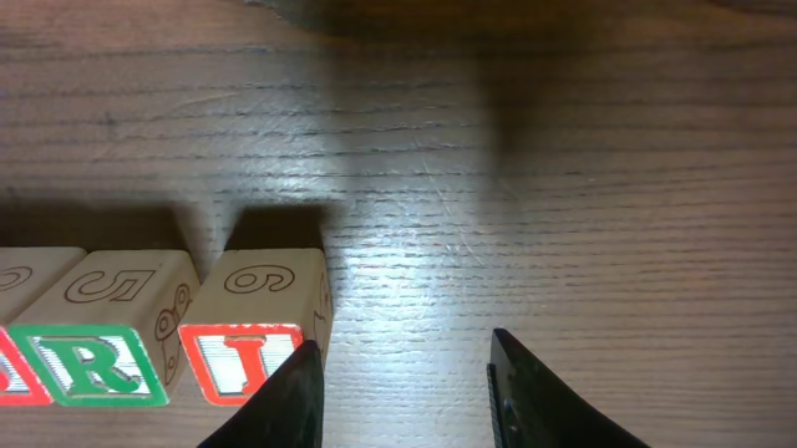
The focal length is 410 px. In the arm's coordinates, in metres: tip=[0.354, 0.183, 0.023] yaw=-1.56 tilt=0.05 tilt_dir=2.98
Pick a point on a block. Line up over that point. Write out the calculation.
Block: at (95, 336)
Going straight down, the gripper lands at: (395, 287)
Gap right in the image ≈ -0.070 m
Gap up in the image ≈ 0.007 m (measured in the arm's xy plane; from this camera angle, the point appears below the landing spot)
Image right, in the arm's axes = (cos(yaw), sin(yaw)) = (cos(-1.56), sin(-1.56)) = (0.011, -1.000)
Image up, in the arm's axes = (-sin(yaw), cos(yaw)) = (1.000, 0.011)
Move = gap right * image right + gap up * image up = -0.070 * (0.011, -1.000) + 0.007 * (1.000, 0.011) = (0.006, 0.070) m
Target = tip + move = (0.354, 0.183) + (0.006, 0.070) = (0.360, 0.253) m
Distance to move = sqrt(0.006^2 + 0.070^2) = 0.070 m
Lined up already (within 0.02 m)? 0.070 >= 0.02, so no
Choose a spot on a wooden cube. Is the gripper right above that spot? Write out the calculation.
Wooden cube: at (34, 266)
Going straight down, the gripper lands at: (395, 287)
Gap right in the image ≈ -0.100 m
Gap up in the image ≈ 0.012 m
Image right, in the arm's axes = (cos(yaw), sin(yaw)) = (cos(-1.56), sin(-1.56)) = (0.011, -1.000)
Image up, in the arm's axes = (-sin(yaw), cos(yaw)) = (1.000, 0.011)
Move = gap right * image right + gap up * image up = -0.100 * (0.011, -1.000) + 0.012 * (1.000, 0.011) = (0.011, 0.100) m
Target = tip + move = (0.354, 0.183) + (0.011, 0.100) = (0.365, 0.283) m
Distance to move = sqrt(0.011^2 + 0.100^2) = 0.101 m
Lined up (within 0.02 m)? 0.101 >= 0.02, so no
